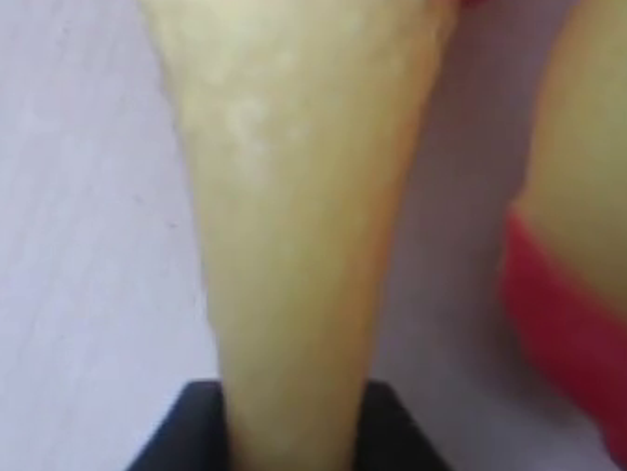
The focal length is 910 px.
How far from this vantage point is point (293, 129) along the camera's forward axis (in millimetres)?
91

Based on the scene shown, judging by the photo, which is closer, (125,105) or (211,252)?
(211,252)

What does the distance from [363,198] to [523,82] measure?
0.168 feet

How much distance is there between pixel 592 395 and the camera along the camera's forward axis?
0.357 feet

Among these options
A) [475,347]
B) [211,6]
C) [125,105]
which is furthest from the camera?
[125,105]

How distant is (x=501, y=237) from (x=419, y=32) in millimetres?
50

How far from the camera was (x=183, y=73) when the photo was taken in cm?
9.4

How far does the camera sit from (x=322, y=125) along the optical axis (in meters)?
0.091

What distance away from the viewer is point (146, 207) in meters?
0.155

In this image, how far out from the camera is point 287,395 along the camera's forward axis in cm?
9.7

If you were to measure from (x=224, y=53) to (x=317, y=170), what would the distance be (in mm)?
15

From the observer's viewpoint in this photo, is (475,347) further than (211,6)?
Yes

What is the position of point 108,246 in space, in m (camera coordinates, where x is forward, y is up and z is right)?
(0.157, -0.002, -0.035)

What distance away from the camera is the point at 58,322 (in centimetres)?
16.0

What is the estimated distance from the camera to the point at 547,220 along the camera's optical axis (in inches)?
4.25

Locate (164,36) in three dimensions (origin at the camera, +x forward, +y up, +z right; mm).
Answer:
(95, 21, -16)

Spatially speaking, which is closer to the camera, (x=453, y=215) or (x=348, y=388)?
(x=348, y=388)

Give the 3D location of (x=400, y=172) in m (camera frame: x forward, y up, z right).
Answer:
(0.098, 0.007, 0.009)

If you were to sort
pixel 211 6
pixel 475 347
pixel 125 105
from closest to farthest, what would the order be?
1. pixel 211 6
2. pixel 475 347
3. pixel 125 105

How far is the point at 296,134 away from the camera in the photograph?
91mm

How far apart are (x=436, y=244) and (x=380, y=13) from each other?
55 mm

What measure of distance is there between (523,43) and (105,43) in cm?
7.2

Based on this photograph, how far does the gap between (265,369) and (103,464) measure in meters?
0.071
